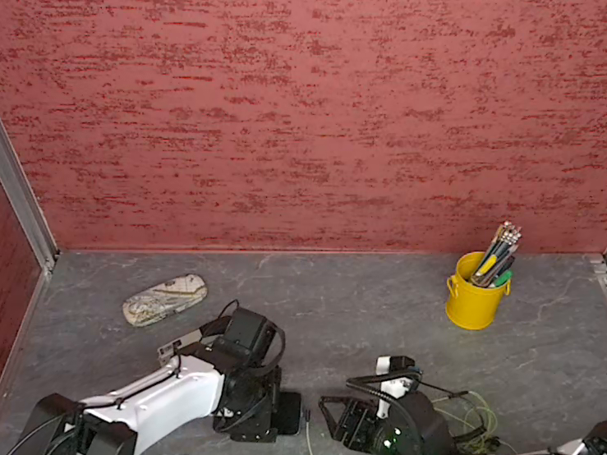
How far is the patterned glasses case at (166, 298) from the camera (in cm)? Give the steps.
True size ≈ 16.5 cm
Edges: (125, 316), (207, 281)
Apparent size = √((207 − 125)² + (316 − 281)²) = 89 px
Focal length ≈ 590 px
Depth = focal length × true size ÷ apparent size = 590 × 16.5 ÷ 89 = 109.4 cm
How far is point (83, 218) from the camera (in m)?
1.204
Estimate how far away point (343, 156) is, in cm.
107.6
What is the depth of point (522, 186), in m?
1.133
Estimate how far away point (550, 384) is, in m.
1.048
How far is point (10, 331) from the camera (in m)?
1.143
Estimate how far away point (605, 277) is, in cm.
125.1
